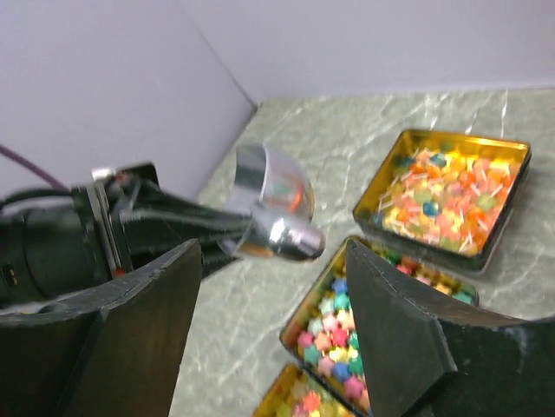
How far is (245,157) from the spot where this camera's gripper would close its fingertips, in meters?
0.075

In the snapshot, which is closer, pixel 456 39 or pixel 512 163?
pixel 512 163

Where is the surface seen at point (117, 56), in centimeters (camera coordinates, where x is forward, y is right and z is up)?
(63.2, -31.2, 28.1)

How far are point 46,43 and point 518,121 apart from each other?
0.743 m

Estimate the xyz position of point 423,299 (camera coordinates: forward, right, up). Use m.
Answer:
(0.084, 0.035, -0.023)

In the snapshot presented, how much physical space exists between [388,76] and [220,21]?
1.198 feet

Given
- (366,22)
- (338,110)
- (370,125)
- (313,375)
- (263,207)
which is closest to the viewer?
(263,207)

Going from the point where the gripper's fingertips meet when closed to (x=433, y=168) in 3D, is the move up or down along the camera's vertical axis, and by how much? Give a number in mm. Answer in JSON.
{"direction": "up", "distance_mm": 75}

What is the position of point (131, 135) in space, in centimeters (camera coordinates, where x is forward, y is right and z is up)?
(67.5, -30.4, 14.2)

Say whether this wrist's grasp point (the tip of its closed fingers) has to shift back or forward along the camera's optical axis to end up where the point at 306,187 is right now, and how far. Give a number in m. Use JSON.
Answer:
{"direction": "forward", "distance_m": 0.029}

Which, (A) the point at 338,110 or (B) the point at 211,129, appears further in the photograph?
(B) the point at 211,129

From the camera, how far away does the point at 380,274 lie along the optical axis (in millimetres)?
103

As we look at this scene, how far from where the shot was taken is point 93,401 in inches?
2.78

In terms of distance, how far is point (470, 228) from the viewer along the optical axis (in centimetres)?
42.3

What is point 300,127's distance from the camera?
73.9 centimetres

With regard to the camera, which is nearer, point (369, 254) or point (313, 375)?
point (369, 254)

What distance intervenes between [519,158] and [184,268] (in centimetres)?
46.2

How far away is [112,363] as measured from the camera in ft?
0.242

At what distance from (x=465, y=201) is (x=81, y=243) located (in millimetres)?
440

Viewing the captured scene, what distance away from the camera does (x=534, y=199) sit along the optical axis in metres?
0.421

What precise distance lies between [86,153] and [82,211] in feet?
1.721

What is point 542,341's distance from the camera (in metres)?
0.040

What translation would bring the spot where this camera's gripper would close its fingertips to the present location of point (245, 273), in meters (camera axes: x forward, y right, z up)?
(0.428, -0.059, -0.094)

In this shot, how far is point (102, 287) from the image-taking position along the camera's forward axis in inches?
3.61

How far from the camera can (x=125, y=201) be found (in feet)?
0.647

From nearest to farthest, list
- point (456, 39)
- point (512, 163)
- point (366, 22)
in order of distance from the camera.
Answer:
point (512, 163)
point (456, 39)
point (366, 22)

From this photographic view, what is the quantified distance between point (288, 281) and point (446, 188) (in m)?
0.266
